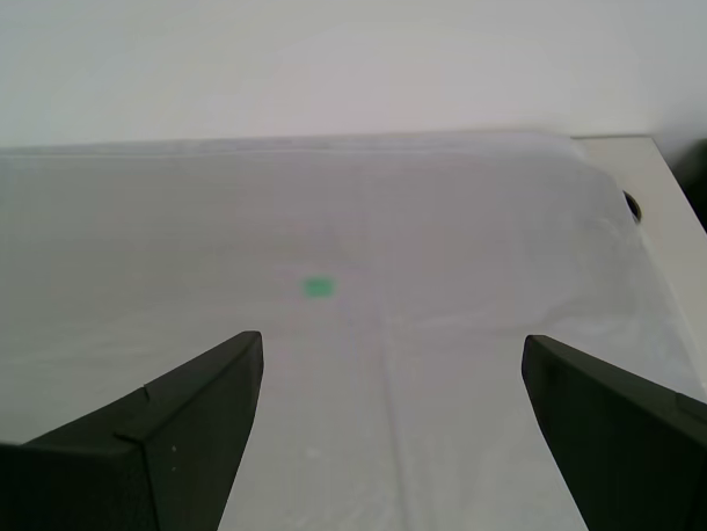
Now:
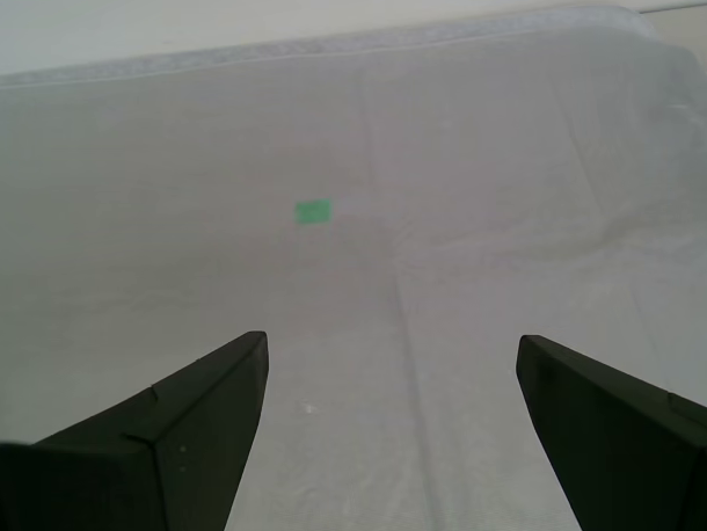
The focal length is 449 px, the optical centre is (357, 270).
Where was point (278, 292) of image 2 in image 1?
[287, 355]
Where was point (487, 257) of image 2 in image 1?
[453, 334]
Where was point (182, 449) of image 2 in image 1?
on the gripper
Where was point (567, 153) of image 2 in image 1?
[517, 252]
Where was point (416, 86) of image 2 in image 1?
[402, 186]
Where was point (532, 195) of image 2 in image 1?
[490, 285]
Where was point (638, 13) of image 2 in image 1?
[574, 140]
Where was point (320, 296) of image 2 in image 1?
[321, 360]
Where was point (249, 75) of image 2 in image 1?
[266, 165]
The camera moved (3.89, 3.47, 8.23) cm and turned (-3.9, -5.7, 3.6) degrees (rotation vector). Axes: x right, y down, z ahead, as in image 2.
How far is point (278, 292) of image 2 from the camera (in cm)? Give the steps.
Same point in image 1: (287, 355)
Lens distortion: small
Corrected for the turn = (287, 355) rotated by (3.9, 5.7, -3.6) degrees = (337, 326)
Shift in x = 337 - 278 = 59 px
Pixels from centre = 337 - 357 = -20 px
Depth = (focal length * move right - pixels from centre * move ahead) / shift = (449 * 3.89 - (-20) * 8.23) / 59 = (1746.61 - (-164.6)) / 59 = 1911.21 / 59 = 32.4 cm
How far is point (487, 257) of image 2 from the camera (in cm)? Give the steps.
Same point in image 1: (453, 334)
Lens distortion: small
Corrected for the turn = (453, 334) rotated by (3.9, 5.7, -3.6) degrees = (503, 297)
Shift in y = 297 - 257 = 40 px
Pixels from centre = 297 - 270 = 27 px
Depth = (focal length * move down - pixels from centre * move ahead) / shift = (449 * 3.47 - 27 * 8.23) / 40 = (1558.03 - 222.21) / 40 = 1335.82 / 40 = 33.4 cm
